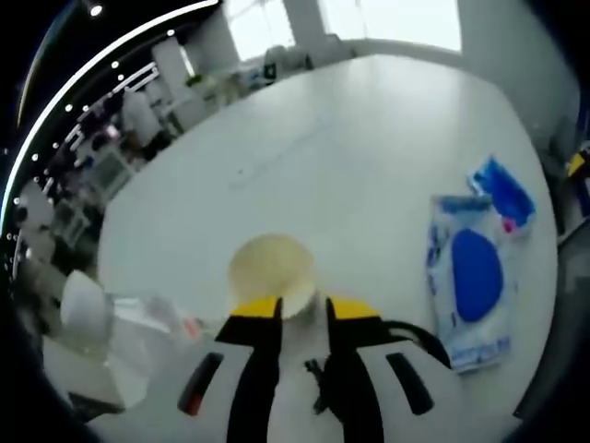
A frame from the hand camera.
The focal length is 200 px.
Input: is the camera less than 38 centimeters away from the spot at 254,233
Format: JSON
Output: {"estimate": true}
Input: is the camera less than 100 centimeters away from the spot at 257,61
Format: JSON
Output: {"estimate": false}
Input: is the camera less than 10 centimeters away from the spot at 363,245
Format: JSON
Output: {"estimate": false}
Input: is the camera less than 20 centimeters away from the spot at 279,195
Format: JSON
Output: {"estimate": false}
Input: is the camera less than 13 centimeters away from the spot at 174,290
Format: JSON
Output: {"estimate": false}
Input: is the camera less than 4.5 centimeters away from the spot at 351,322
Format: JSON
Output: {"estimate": false}
